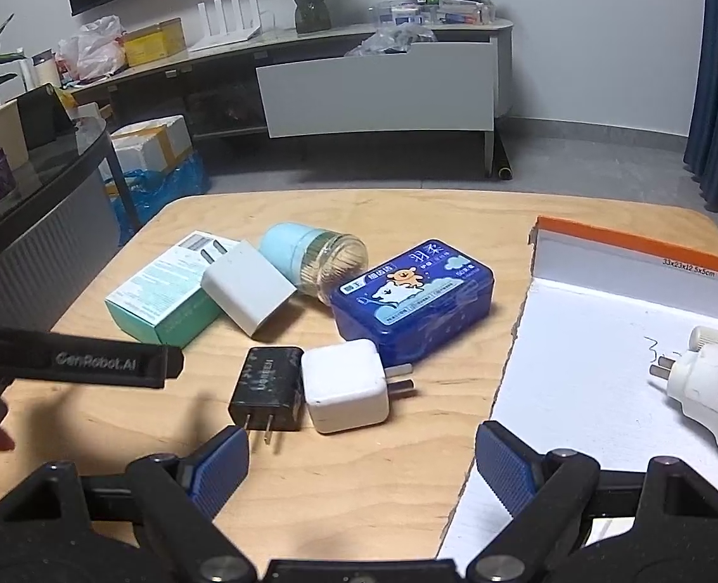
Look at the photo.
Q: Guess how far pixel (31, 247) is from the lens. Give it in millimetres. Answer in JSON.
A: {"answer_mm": 518}
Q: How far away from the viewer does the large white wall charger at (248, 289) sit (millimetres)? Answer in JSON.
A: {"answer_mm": 290}
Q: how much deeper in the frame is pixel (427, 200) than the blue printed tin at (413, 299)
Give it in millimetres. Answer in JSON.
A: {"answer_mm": 161}
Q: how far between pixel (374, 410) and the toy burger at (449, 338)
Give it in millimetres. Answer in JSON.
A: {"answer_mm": null}
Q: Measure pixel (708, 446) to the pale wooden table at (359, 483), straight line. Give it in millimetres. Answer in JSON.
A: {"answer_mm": 183}
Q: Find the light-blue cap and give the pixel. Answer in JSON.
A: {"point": [279, 244]}
